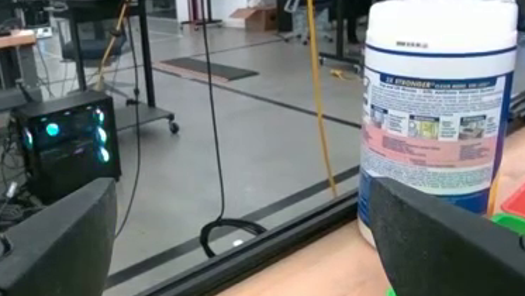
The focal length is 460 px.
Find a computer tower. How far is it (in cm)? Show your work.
Position in the image: (64, 127)
Edge pixels: (23, 158), (116, 133)
Size in pixels = √((116 − 23)² + (158 − 133)²) = 96 px
Actual size ≈ 40.3 cm
Depth = focal length × actual size / size in pixels = 460 × 40.3 / 96 = 193.1 cm
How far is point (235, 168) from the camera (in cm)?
214.0
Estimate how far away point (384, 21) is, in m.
0.33
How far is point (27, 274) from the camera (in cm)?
6.4
